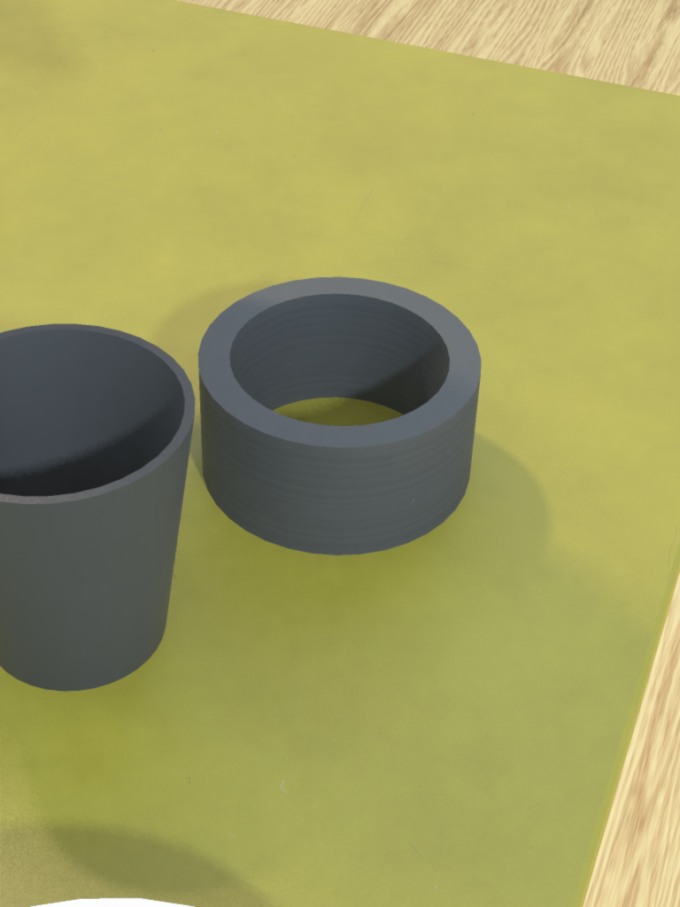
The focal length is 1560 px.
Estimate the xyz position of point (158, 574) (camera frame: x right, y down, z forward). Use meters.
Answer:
(-0.054, 0.036, 0.466)

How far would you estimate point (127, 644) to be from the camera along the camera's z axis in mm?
475

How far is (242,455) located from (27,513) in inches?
4.49

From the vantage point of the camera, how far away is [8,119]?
756 millimetres

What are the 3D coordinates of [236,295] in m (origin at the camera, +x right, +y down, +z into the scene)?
(-0.043, -0.066, 0.648)

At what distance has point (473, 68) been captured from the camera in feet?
2.659

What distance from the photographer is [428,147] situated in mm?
746

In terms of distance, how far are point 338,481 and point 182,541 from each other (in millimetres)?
63

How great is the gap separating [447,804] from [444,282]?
0.270m

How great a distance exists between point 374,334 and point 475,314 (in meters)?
0.080

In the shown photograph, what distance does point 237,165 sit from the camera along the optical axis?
28.69 inches

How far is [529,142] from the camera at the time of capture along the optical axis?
0.753 metres

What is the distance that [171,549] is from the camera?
0.468 m

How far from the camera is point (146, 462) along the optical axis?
0.489 m

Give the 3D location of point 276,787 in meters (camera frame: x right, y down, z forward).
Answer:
(-0.019, 0.098, 0.456)

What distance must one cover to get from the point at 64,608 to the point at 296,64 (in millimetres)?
439

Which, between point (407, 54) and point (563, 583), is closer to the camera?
point (563, 583)

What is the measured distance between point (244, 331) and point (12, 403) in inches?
3.96

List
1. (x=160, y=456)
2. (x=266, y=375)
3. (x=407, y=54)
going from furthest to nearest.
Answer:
(x=407, y=54) > (x=266, y=375) > (x=160, y=456)

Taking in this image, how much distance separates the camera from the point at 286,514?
1.716ft

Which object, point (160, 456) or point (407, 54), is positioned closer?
point (160, 456)

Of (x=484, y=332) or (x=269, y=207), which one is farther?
(x=269, y=207)

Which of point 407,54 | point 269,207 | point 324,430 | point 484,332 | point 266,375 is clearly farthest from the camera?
point 407,54
